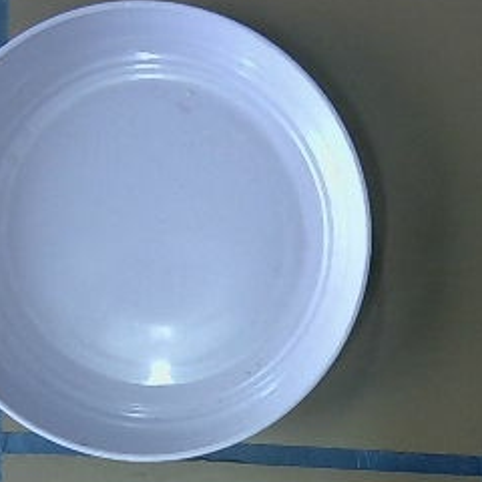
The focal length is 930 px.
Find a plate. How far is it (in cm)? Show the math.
Position in the image: (145, 219)
Endpoints: (142, 1), (142, 458)
Apparent span = 458 - 1 = 457 px
True span ≈ 19.8 cm
Distance from the camera = focal length · true span / apparent span = 930 · 19.8 / 457 = 40.3 cm
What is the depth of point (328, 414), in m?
0.435
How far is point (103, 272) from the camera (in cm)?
42.8
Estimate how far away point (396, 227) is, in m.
0.428
